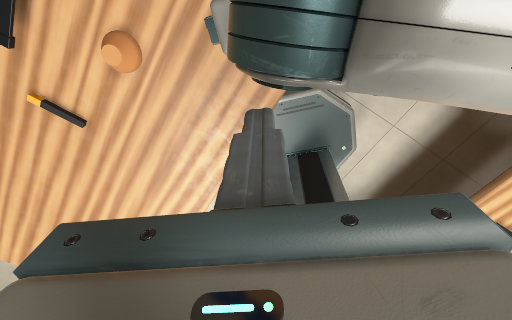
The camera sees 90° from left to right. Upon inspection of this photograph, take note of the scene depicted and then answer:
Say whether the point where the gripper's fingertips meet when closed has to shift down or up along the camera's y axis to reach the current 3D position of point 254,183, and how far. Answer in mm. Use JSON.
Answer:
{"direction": "down", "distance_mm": 40}

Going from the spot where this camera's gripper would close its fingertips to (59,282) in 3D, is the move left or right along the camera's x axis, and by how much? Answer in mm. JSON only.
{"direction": "left", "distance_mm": 53}

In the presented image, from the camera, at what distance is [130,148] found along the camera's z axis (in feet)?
2.869

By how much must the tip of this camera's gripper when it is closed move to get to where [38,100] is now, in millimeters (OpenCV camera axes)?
(-666, -151, 576)

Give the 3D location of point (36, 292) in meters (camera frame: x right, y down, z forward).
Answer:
(-0.053, 0.032, 0.062)

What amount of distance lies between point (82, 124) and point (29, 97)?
0.160 metres

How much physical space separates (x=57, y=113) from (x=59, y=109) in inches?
0.56

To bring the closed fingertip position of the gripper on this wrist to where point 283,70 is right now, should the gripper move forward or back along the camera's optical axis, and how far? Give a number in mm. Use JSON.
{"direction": "back", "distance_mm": 83}

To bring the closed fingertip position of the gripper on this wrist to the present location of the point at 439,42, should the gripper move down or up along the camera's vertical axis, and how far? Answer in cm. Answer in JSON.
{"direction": "up", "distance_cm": 1.9}

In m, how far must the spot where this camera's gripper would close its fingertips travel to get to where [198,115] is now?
0.633

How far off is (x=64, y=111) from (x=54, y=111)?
0.027 metres

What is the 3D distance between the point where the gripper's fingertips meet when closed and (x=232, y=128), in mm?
621

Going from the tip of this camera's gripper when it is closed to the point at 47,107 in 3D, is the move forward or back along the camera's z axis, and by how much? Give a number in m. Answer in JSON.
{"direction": "forward", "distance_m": 0.587}

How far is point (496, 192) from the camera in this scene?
956mm

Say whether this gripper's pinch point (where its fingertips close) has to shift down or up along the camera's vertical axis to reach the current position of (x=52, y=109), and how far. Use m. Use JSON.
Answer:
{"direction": "up", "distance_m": 0.126}

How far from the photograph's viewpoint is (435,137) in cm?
164.3

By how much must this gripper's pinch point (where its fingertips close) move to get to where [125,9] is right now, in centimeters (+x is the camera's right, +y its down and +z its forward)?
(-34.2, -36.0, 46.0)

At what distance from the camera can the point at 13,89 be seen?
0.791 meters

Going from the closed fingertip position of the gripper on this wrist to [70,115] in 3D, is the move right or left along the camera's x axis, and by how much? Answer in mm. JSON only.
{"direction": "left", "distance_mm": 586}

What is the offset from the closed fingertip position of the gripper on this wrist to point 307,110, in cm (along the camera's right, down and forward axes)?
(26.3, -22.7, 112.5)
